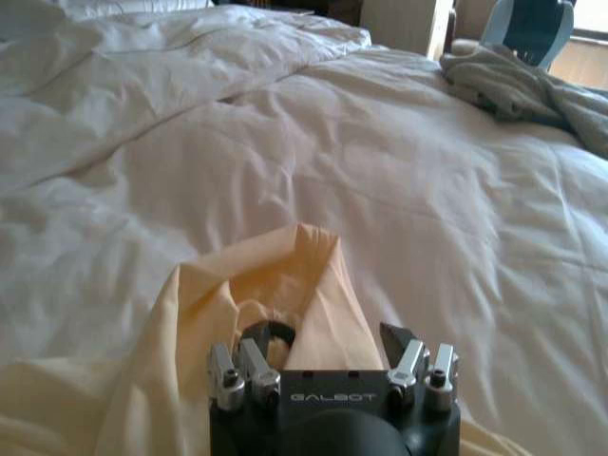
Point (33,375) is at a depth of 0.22 metres.
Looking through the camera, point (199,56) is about 0.69 metres away.
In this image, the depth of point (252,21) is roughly 1.00 metres.
